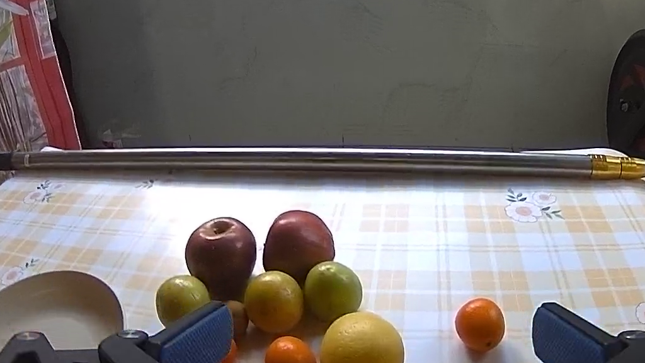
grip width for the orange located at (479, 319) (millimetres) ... 35
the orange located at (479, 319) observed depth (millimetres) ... 319
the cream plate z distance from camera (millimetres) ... 352
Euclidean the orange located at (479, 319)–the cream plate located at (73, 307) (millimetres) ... 350
